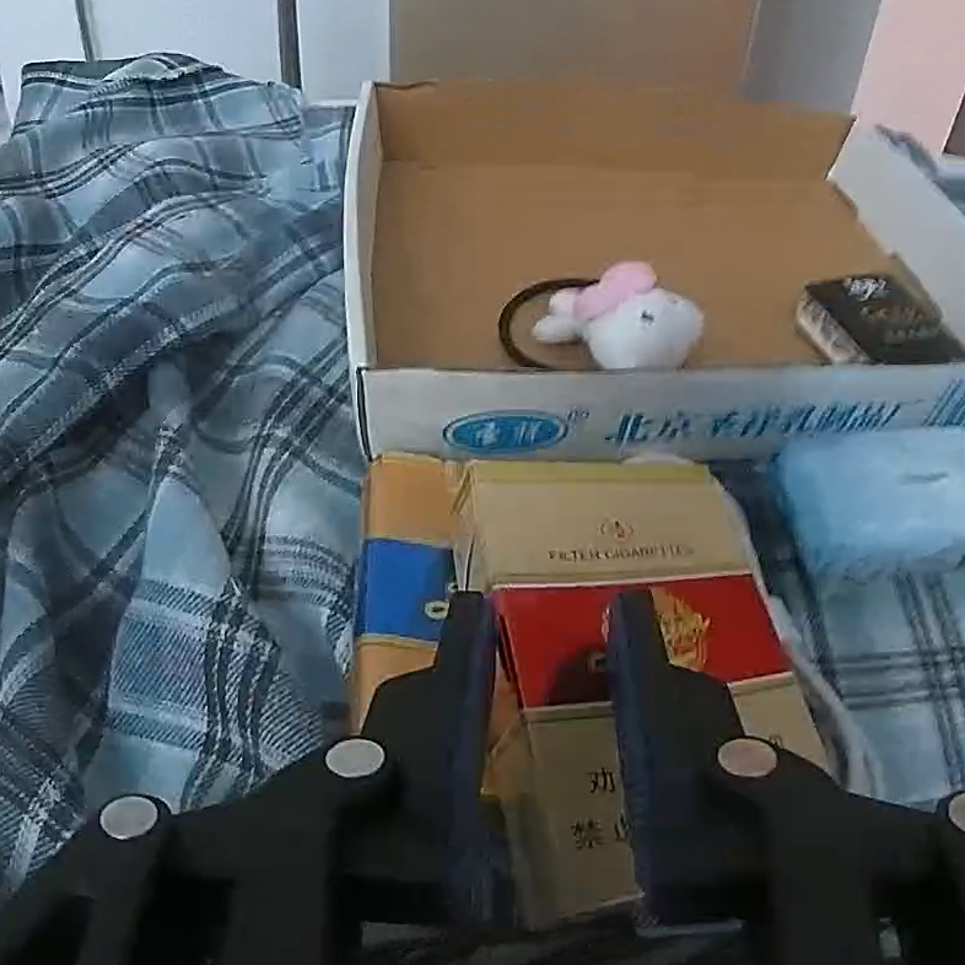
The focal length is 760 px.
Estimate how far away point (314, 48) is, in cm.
136.9
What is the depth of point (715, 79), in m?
1.033
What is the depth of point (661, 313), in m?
0.224
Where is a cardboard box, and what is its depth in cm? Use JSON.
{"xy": [526, 519], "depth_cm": 14.5}
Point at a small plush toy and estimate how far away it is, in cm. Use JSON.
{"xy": [627, 319], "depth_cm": 22.0}
